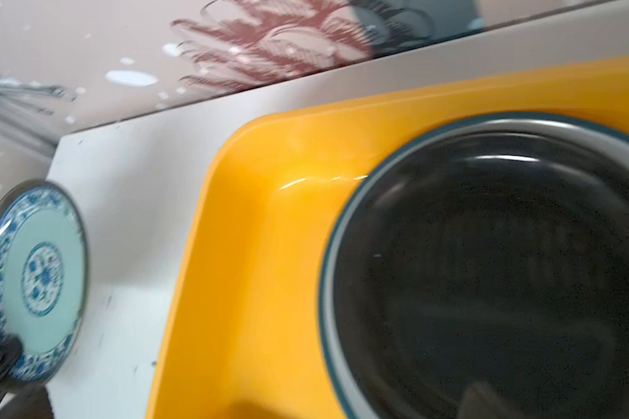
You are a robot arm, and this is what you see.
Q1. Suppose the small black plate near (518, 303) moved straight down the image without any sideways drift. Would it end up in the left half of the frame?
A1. No.

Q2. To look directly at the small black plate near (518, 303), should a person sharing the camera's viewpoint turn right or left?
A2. Right.

